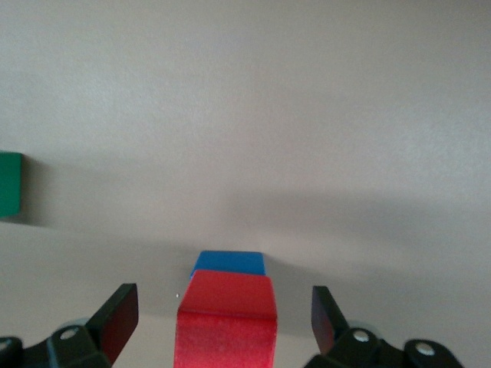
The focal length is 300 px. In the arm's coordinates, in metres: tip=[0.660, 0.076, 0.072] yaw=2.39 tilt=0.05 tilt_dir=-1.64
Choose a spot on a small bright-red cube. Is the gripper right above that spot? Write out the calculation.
Small bright-red cube: at (227, 321)
Spot straight below the gripper: (227, 293)
Error right in the picture ≈ 0.002 m
Error up in the picture ≈ -0.006 m
Picture right, in the arm's axes = (cos(yaw), sin(yaw)) = (cos(2.39), sin(2.39)) = (-0.731, 0.683)
Picture up, in the arm's axes = (-sin(yaw), cos(yaw)) = (-0.683, -0.731)
Move = error right × picture right + error up × picture up = 0.002 × (-0.731, 0.683) + (-0.006) × (-0.683, -0.731) = (0.003, 0.006) m
Target = tip + move = (0.660, 0.076) + (0.003, 0.006) = (0.663, 0.082) m
Distance to move = √(0.003² + 0.006²) = 0.007 m
Lined up (within 0.02 m)? 0.007 < 0.02, so yes
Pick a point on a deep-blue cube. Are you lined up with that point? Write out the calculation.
Deep-blue cube: at (229, 263)
Spot straight below the gripper: (227, 293)
Error right in the picture ≈ -0.004 m
Error up in the picture ≈ -0.001 m
Picture right, in the arm's axes = (cos(yaw), sin(yaw)) = (cos(2.39), sin(2.39)) = (-0.731, 0.683)
Picture up, in the arm's axes = (-sin(yaw), cos(yaw)) = (-0.683, -0.731)
Move = error right × picture right + error up × picture up = -0.004 × (-0.731, 0.683) + (-0.001) × (-0.683, -0.731) = (0.004, -0.002) m
Target = tip + move = (0.660, 0.076) + (0.004, -0.002) = (0.664, 0.074) m
Distance to move = √(0.004² + (-0.002)²) = 0.004 m
Lined up (within 0.02 m)? 0.004 < 0.02, so yes
